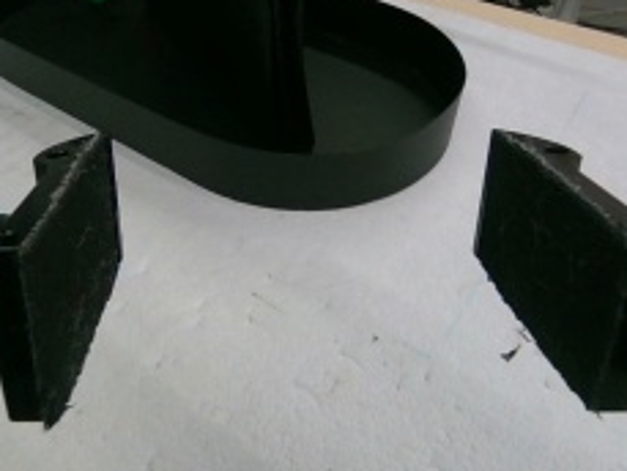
Measured from the camera, pixel (581, 277) is 9 centimeters away.
Pixel (91, 34) is more remote from the camera than pixel (491, 256) by 24 centimeters.
The straight-line distance between pixel (436, 266) and the tray at (398, 151) is 5 centimeters.
The distance from the camera to pixel (436, 266) is 23 centimeters.
Along the camera's viewing axis, the tray at (398, 151) is 24 centimeters out.
When pixel (53, 234) and pixel (143, 206) are compared by camera distance, the farther is pixel (143, 206).
